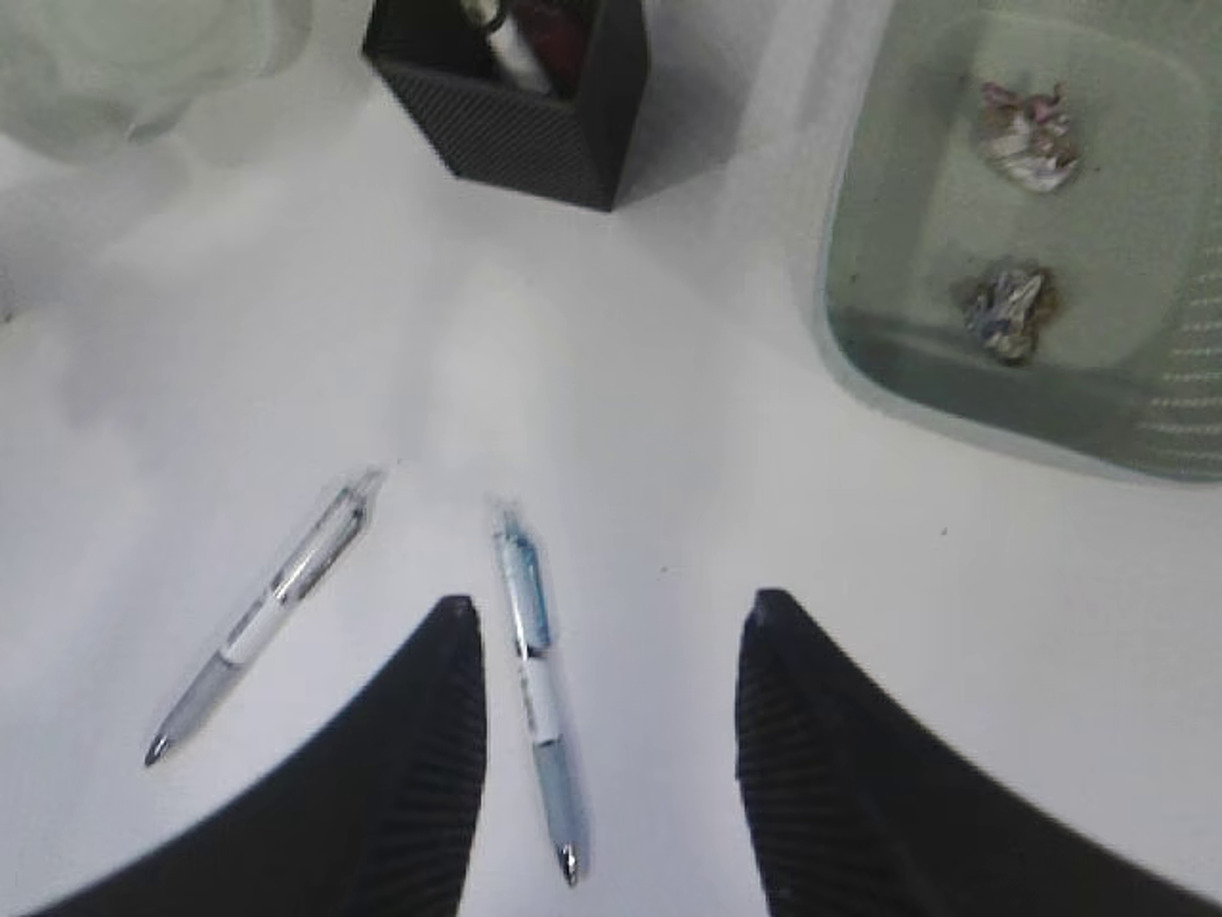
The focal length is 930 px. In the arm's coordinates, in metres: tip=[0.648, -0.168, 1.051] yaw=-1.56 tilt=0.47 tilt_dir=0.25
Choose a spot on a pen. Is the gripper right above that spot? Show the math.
Pen: pixel (346, 514)
Spot straight below the gripper: (670, 502)
Offset right in the image ≈ -0.135 m
Offset up in the image ≈ -0.005 m
Image right, in the arm's axes = (cos(yaw), sin(yaw)) = (cos(-1.56), sin(-1.56)) = (0.011, -1.000)
Image up, in the arm's axes = (-sin(yaw), cos(yaw)) = (1.000, 0.011)
Move = offset right × image right + offset up × image up = -0.135 × (0.011, -1.000) + (-0.005) × (1.000, 0.011) = (-0.006, 0.135) m
Goal = tip + move = (0.648, -0.168) + (-0.006, 0.135) = (0.642, -0.033) m
Length of the move = √((-0.006)² + 0.135²) = 0.135 m
Lined up (within 0.02 m)? 0.135 ≥ 0.02, so no
